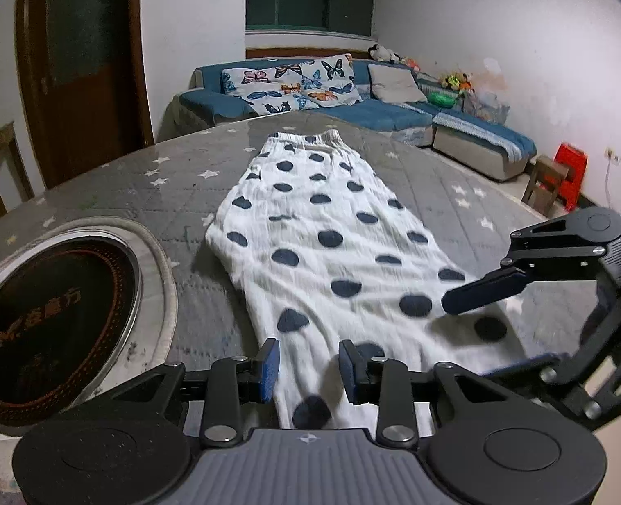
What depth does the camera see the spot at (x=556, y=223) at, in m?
0.157
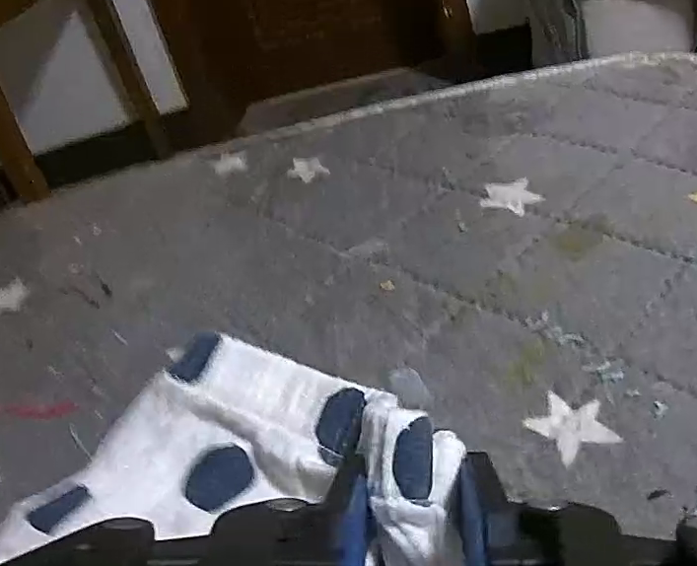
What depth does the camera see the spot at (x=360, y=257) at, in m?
0.277
